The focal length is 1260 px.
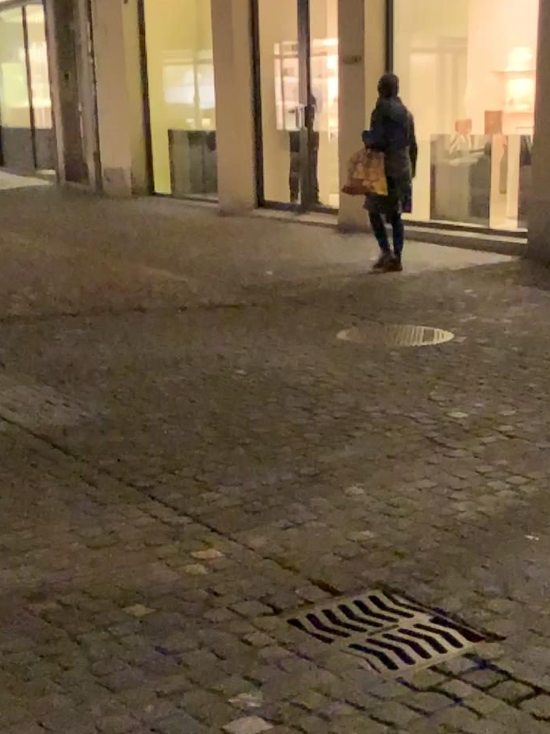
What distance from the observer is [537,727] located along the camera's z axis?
8.91ft

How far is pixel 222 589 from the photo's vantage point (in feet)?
11.8

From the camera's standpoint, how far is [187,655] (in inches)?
124

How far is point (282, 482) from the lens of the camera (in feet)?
15.0

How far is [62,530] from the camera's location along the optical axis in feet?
13.5
